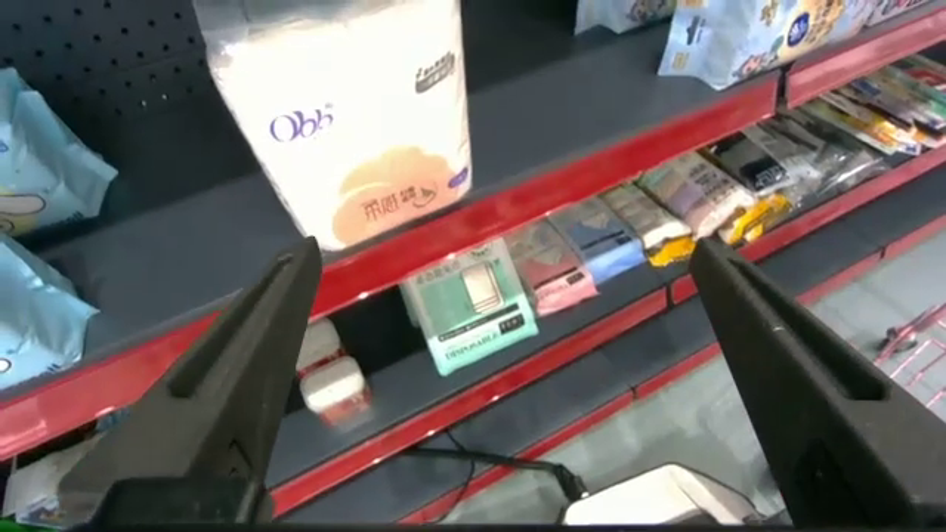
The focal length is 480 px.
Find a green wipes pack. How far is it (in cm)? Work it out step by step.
Location: (464, 296)
Endpoints: (421, 329), (519, 283)
Apparent size = sqrt((519 - 421)^2 + (329 - 283)^2) = 108 px
Physical size ≈ 17.4 cm
Depth = focal length * physical size / apparent size = 480 * 17.4 / 108 = 77.3 cm
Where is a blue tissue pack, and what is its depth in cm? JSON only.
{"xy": [56, 178], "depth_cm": 40.0}
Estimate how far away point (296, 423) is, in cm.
72.1
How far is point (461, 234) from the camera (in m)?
0.435
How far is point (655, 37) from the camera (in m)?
0.559
